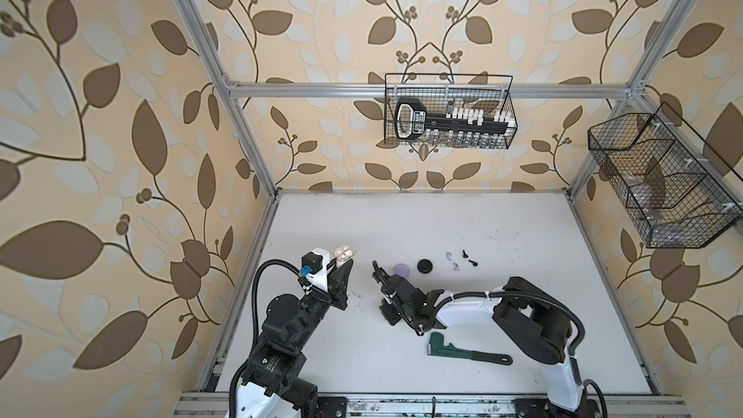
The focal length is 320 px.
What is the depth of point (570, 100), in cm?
97.7
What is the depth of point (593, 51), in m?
0.863
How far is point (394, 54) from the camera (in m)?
0.867
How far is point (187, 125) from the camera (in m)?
0.796
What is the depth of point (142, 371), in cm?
65.8
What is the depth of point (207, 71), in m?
0.877
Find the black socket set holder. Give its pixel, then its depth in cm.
(413, 120), 85.1 cm
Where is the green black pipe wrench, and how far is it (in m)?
(436, 347), 0.841 m
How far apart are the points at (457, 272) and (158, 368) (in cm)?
80.1
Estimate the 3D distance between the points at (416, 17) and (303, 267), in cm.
67.9
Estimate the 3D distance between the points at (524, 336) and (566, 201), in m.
0.876
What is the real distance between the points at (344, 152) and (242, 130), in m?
0.333
